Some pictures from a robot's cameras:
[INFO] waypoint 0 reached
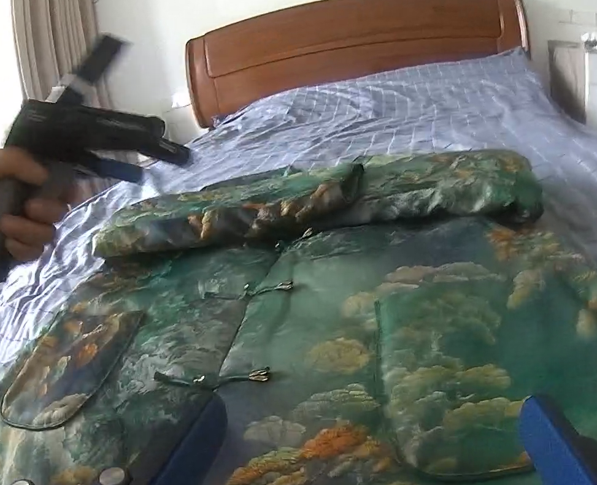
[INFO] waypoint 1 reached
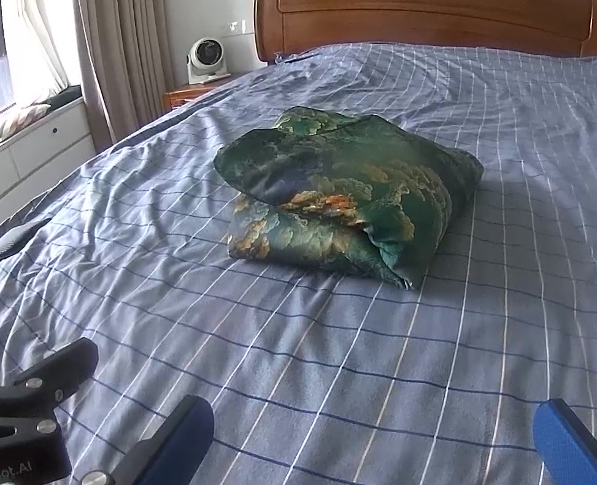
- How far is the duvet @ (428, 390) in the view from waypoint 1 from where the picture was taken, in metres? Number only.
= 0.242
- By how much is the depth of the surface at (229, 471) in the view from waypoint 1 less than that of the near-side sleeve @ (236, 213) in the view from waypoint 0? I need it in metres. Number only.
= 0.193
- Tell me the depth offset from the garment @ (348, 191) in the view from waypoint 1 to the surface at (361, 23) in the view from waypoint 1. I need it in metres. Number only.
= 1.367
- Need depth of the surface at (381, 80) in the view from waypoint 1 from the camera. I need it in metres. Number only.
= 1.330
